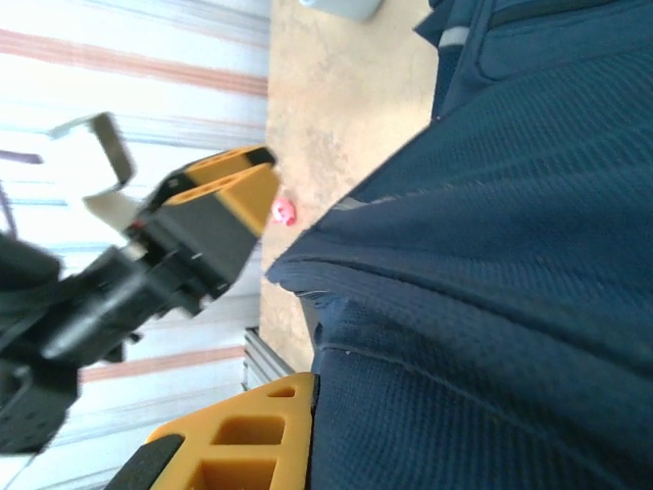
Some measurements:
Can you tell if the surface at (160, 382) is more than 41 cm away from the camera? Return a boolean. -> True
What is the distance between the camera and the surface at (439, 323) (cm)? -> The surface at (439, 323) sits about 7.1 cm away.
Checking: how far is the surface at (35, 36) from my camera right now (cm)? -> Somewhere near 55.9 cm.
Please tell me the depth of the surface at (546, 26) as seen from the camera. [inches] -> About 7.7 in from the camera.
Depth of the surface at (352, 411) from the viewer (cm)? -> The depth is 6.9 cm.
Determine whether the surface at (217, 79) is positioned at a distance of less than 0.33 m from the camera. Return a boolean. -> False
